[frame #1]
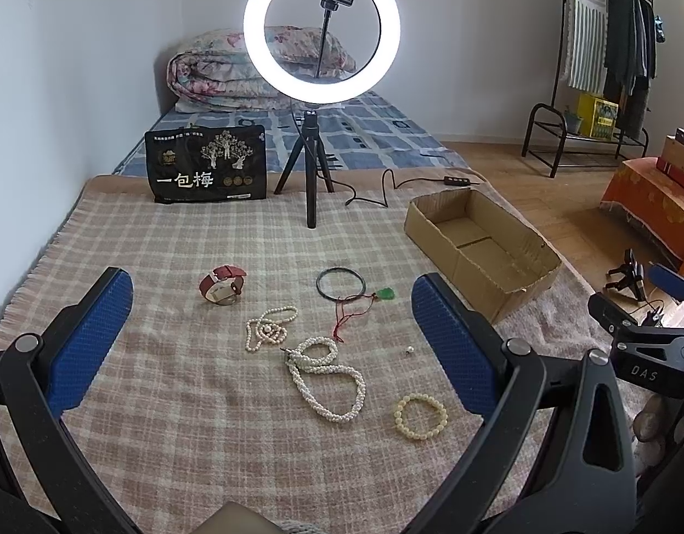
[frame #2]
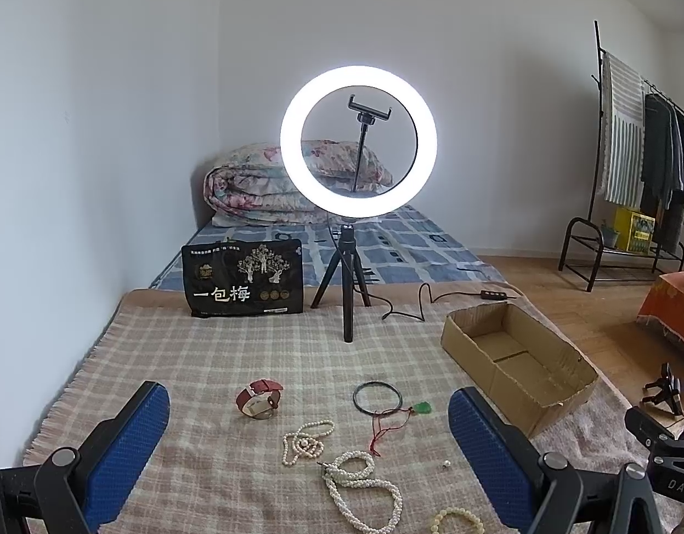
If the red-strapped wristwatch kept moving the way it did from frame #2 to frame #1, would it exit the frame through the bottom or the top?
The top
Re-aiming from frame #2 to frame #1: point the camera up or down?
Down
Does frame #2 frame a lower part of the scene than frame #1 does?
No
